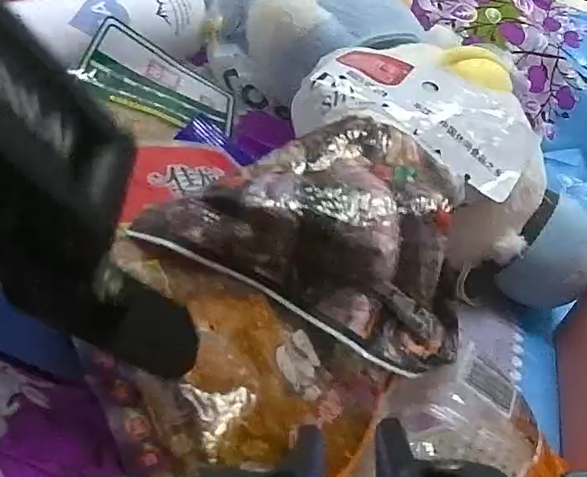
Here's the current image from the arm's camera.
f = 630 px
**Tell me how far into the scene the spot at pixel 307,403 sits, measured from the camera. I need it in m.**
Close to 0.175 m.

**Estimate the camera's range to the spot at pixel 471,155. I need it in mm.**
The camera is 278 mm from the spot at pixel 471,155.

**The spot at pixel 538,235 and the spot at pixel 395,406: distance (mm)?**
They're about 159 mm apart.

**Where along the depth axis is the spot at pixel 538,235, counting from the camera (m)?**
Roughly 0.297 m.

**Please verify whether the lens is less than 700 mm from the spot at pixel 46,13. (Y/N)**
Y

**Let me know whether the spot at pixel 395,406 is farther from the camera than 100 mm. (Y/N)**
Y

